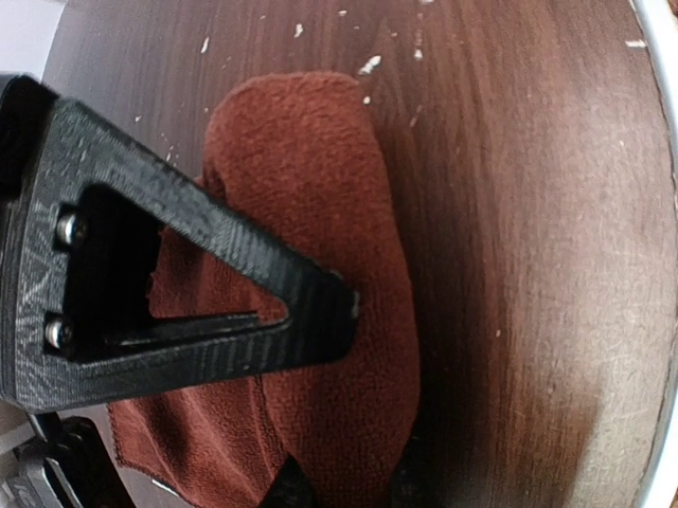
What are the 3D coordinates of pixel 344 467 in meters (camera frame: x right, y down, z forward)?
(-0.001, 0.046, 0.072)

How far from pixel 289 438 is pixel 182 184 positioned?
0.193 feet

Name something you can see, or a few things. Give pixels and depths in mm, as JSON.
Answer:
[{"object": "rust-brown terry cloth towel", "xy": [307, 159], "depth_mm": 76}, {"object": "dark wooden table", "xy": [509, 212], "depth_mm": 88}]

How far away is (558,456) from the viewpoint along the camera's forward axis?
80 millimetres

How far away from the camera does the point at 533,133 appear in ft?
0.274

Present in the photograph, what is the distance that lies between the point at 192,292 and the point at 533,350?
116 millimetres

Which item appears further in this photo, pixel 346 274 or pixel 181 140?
pixel 181 140

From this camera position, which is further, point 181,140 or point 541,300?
point 181,140

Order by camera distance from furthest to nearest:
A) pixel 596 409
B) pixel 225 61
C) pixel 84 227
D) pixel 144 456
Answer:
pixel 144 456 → pixel 225 61 → pixel 596 409 → pixel 84 227

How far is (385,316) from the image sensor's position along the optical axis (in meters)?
0.078

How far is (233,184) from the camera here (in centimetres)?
7.6

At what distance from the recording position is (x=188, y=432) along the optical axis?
13.7 cm

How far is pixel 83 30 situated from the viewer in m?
0.279

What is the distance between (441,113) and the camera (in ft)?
0.314

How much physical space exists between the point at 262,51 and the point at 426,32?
7.2 centimetres

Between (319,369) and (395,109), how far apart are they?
0.259 feet

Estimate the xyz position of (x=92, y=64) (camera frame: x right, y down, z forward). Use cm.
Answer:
(-24.1, -19.0, 24.0)

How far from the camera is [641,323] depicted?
70 millimetres
